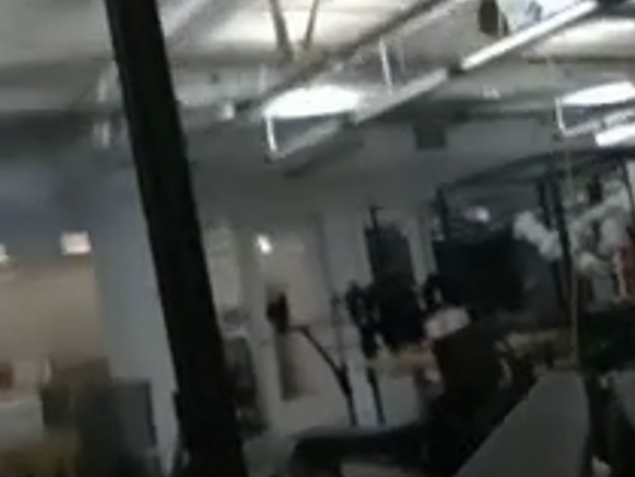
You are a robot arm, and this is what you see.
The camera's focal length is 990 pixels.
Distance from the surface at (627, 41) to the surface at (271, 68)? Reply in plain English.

The direct distance between the surface at (271, 68) and the surface at (627, 41) works out to 183 centimeters.

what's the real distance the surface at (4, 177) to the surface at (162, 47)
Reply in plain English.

As the crow flies, the surface at (4, 177) to the surface at (162, 47) is 382 centimeters.

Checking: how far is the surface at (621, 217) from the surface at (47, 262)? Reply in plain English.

The Euclidean distance from the surface at (621, 217) to the surface at (47, 262) measures 261 centimeters.

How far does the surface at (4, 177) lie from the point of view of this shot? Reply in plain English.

The distance from the camera to the surface at (4, 177) is 454 centimeters.

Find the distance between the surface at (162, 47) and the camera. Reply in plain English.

From the viewpoint of this photo, the surface at (162, 47) is 90 centimeters away.

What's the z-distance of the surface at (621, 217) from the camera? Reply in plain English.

Judging by eye, the surface at (621, 217) is 461 centimeters from the camera.

